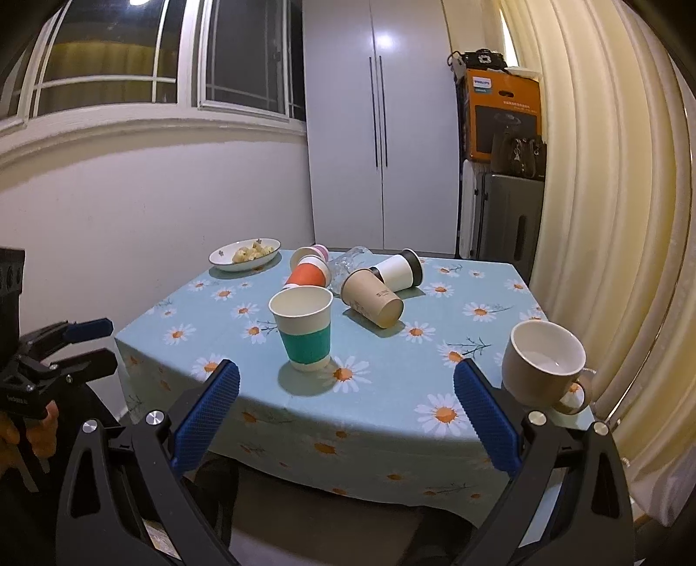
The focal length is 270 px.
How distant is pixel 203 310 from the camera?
0.48 meters

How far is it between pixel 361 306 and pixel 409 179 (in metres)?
1.43

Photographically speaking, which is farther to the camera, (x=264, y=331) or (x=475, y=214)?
(x=475, y=214)

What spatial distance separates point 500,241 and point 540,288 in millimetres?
320

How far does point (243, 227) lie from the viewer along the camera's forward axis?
1201mm

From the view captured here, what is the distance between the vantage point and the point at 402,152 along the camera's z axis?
1505mm

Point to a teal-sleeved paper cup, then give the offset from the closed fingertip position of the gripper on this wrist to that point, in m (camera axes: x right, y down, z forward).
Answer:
[303, 328], offset (-0.046, 0.006, 0.158)

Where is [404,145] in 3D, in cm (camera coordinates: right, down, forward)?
(37.6, -90.7, 148.3)

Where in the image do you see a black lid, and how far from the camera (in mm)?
[415, 267], 472 mm

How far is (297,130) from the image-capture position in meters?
1.51

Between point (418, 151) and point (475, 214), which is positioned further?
point (418, 151)

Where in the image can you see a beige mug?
(544, 367)

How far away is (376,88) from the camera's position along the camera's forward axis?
4.413 ft

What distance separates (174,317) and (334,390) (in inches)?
14.67

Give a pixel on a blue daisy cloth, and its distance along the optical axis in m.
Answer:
[392,418], 0.254 m

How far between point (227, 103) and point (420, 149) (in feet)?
3.77

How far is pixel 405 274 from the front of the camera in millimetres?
470

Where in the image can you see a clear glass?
[348,261]

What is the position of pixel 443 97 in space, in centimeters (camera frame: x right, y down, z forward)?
(61.6, -119.3, 125.7)

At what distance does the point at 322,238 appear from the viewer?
6.332 feet

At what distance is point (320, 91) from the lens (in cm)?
143.8

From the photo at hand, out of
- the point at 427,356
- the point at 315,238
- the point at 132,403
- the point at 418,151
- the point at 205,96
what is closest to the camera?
the point at 427,356
